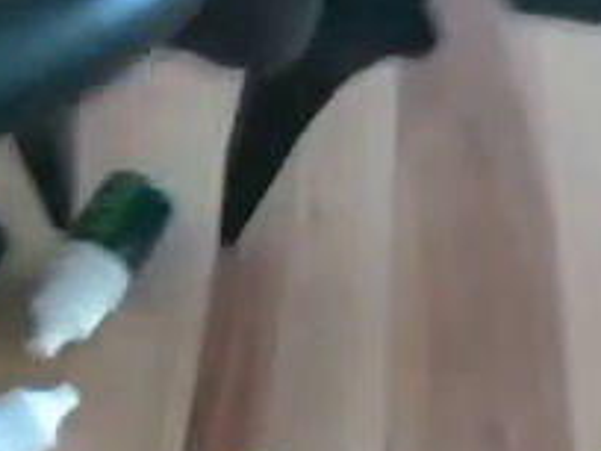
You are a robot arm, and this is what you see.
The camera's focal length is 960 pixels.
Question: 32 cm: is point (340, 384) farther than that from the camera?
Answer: no

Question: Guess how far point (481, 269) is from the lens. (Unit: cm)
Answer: I'd say 24.8 cm.

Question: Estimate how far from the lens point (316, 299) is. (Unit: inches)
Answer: 9.4 in from the camera.

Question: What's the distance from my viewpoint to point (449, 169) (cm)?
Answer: Around 27.0 cm.

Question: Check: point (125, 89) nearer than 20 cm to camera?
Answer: no

